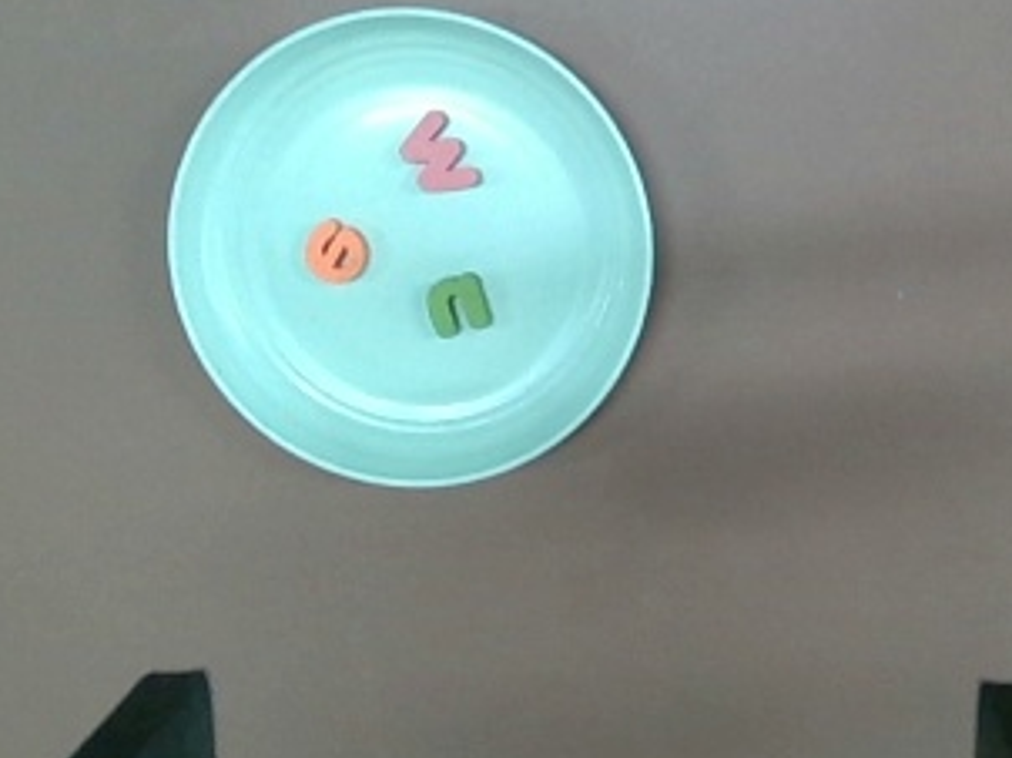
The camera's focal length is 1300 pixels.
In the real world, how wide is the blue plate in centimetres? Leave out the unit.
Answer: 19.9
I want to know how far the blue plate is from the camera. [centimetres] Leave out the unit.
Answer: 55.0
